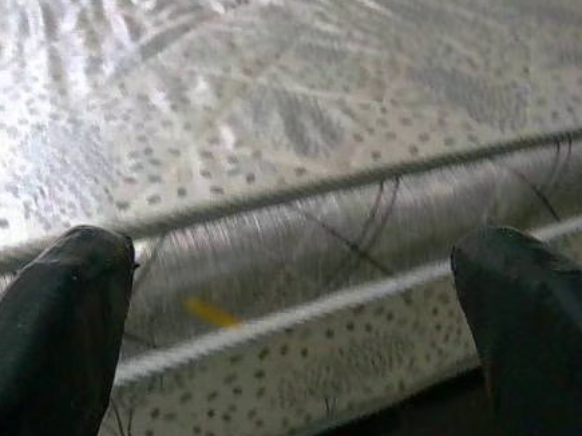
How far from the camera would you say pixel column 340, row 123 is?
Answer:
About 37 centimeters from the camera.
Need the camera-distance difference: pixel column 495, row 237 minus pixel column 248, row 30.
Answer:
Around -41 centimeters, I think.
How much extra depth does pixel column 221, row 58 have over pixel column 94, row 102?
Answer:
7 centimeters behind.
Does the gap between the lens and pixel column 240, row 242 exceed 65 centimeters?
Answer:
no
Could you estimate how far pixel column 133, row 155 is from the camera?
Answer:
Maybe 32 centimeters.
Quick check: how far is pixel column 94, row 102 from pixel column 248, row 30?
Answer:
Roughly 19 centimeters.
